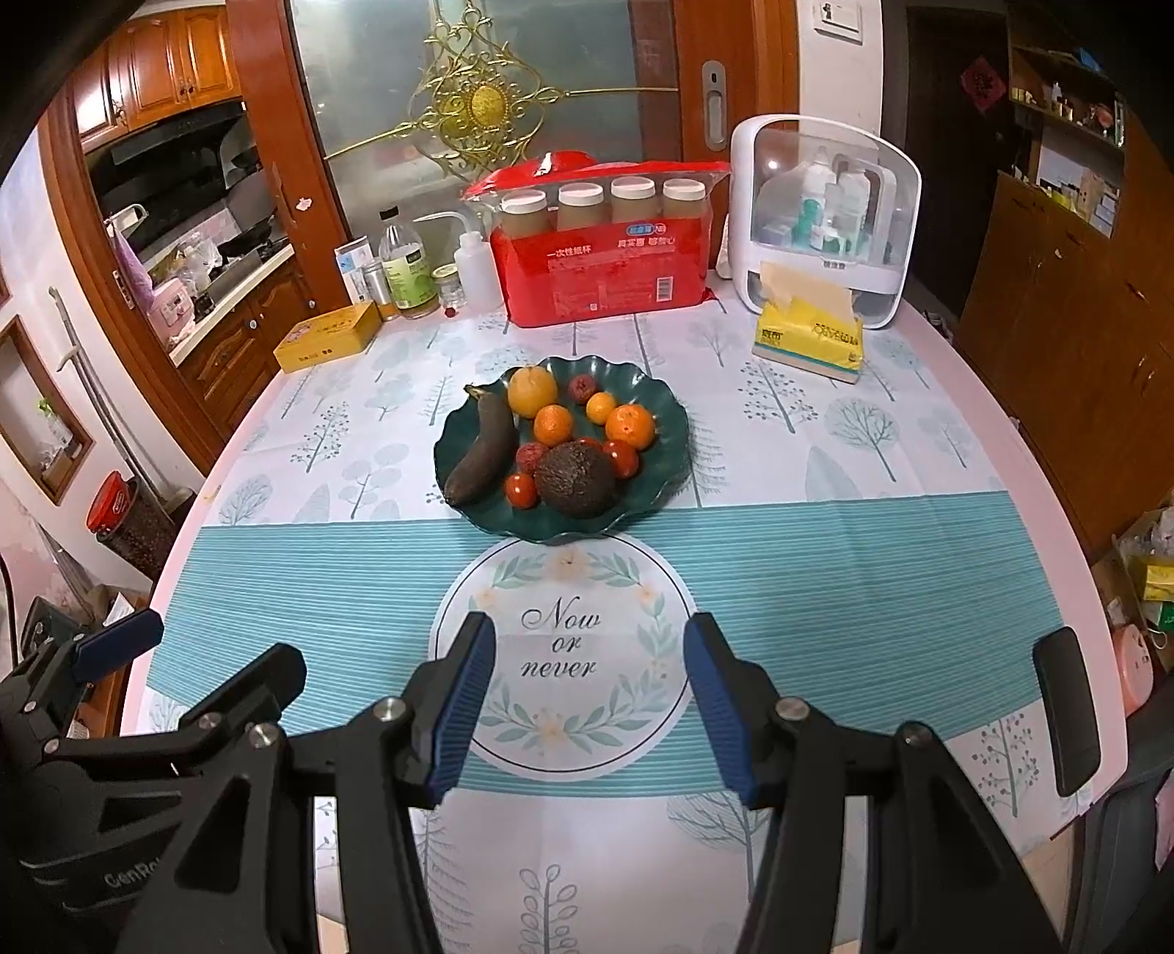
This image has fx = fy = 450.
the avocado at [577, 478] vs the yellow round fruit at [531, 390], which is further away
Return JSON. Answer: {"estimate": "yellow round fruit"}
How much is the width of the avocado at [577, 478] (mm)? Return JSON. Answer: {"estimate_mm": 63}
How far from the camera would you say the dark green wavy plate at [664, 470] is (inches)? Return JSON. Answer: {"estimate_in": 15.0}
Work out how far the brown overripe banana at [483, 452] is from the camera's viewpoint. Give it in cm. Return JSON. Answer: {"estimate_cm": 39.6}
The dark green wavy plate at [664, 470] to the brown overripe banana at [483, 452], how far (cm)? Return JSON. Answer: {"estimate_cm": 16.1}
